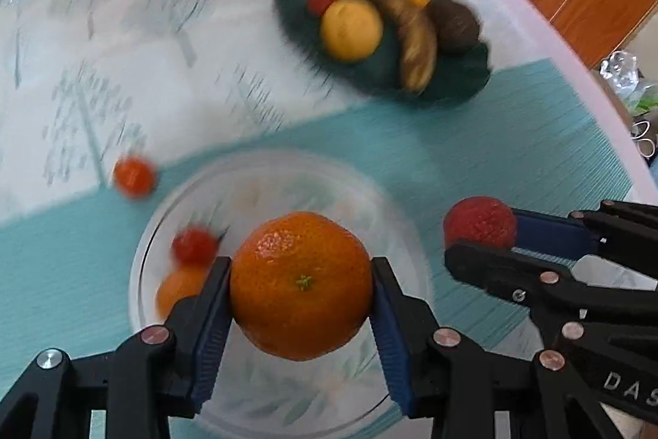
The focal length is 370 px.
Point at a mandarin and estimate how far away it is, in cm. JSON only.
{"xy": [302, 283], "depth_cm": 9.4}
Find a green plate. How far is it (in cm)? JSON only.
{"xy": [463, 74], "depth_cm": 33.5}
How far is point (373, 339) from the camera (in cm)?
22.1
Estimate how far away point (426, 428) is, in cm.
19.5
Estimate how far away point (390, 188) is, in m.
0.277
